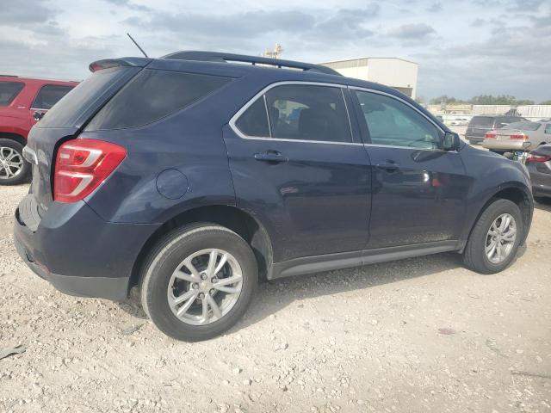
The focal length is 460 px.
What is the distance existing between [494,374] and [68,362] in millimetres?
2678

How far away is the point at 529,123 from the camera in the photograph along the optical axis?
1780cm

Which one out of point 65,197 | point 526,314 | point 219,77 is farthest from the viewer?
point 526,314

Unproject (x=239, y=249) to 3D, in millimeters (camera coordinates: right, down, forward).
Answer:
(-241, 287, 3086)

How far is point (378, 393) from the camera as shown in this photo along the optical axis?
2701mm

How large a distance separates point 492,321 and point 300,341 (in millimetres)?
1643

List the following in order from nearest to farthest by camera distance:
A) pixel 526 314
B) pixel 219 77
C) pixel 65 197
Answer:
pixel 65 197 → pixel 219 77 → pixel 526 314

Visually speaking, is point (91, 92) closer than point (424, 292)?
Yes

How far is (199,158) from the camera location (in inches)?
113

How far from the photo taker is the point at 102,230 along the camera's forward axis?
2650 millimetres

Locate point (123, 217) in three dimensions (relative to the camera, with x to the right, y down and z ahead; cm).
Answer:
(-88, 6, 267)

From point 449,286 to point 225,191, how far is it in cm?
257

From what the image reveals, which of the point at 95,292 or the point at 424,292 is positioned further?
the point at 424,292

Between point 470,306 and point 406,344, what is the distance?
3.31ft

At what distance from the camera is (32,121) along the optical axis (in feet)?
25.3

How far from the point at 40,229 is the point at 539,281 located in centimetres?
449

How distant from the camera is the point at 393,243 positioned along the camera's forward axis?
3.88 m

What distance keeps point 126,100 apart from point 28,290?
1.90m

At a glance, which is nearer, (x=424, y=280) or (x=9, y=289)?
(x=9, y=289)

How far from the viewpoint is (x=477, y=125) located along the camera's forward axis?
22.3m

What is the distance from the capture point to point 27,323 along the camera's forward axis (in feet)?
10.5

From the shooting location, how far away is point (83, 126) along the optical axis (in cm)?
276

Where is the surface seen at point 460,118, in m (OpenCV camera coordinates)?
(19.07, -9.11, 47.34)
